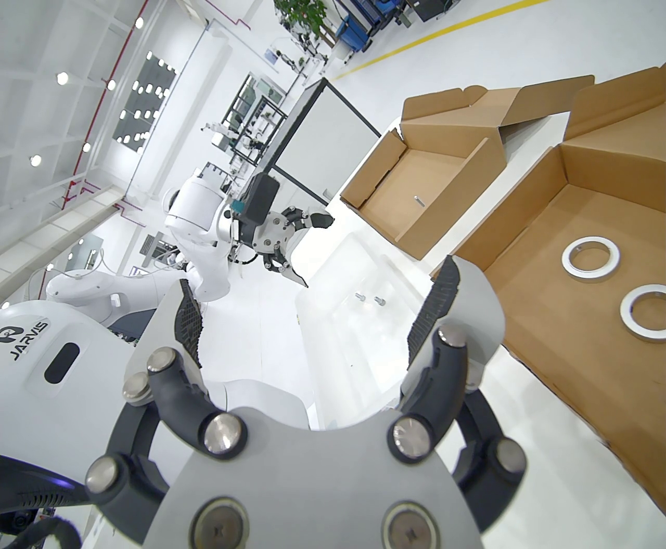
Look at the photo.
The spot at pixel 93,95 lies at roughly 4.07 metres from the camera.
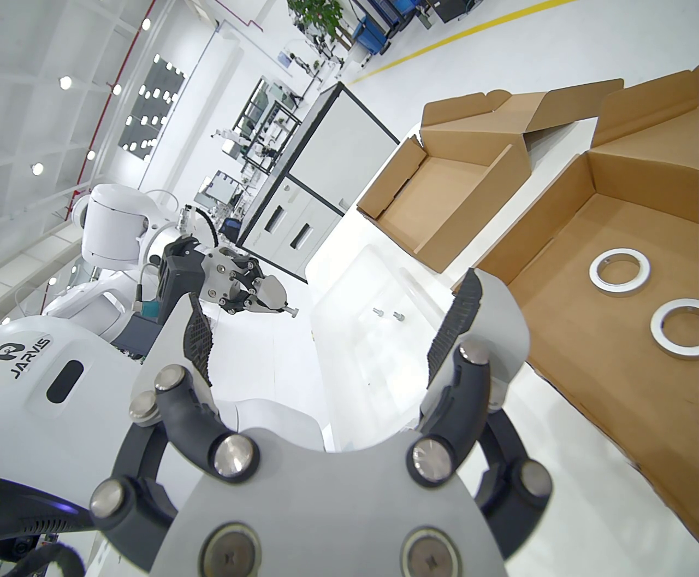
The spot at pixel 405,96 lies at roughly 2.82 metres from the camera.
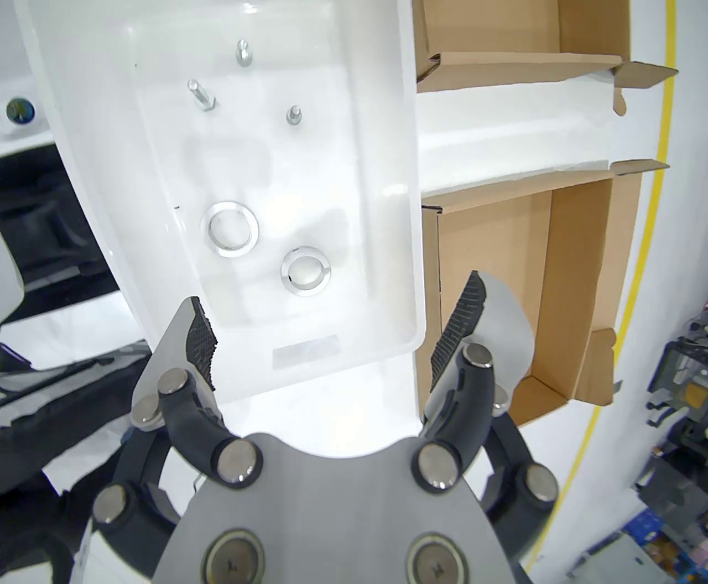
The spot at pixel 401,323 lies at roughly 0.25 metres from the camera.
